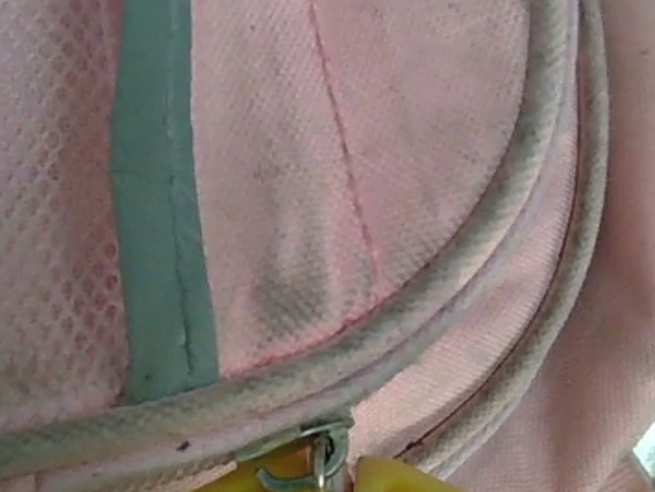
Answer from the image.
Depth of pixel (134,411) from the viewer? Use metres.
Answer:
about 0.080m
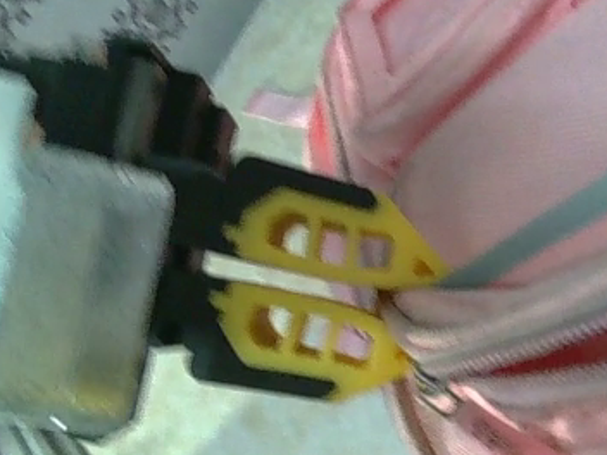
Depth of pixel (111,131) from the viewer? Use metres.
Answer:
about 0.165m
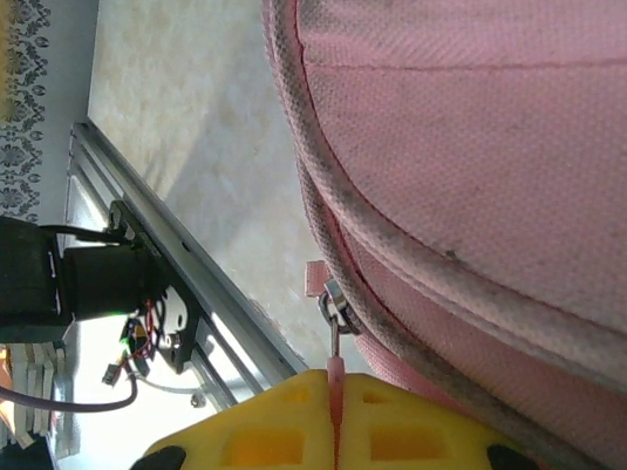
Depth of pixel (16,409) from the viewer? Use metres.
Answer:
about 0.681m
